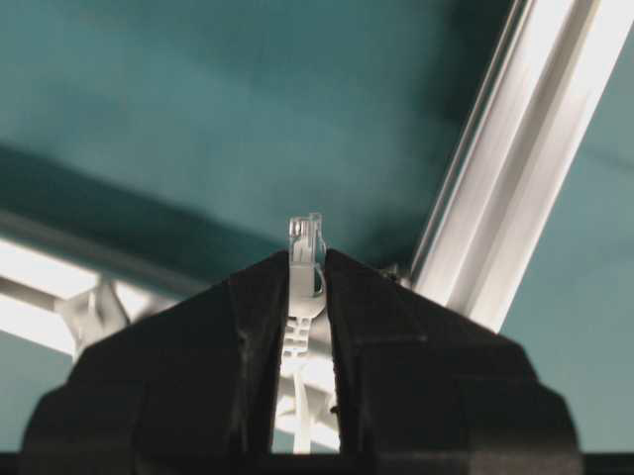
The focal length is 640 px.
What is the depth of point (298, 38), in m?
0.217
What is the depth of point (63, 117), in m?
0.230
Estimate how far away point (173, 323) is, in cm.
9.5
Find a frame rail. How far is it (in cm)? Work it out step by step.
Position in the image: (525, 168)
Edge pixels: (475, 128), (569, 169)
Apparent size = √((569 − 475)² + (169 − 128)²) = 103 px
True size ≈ 3.0 cm
Depth = focal length × true size / apparent size = 640 × 3.0 / 103 = 18.6 cm
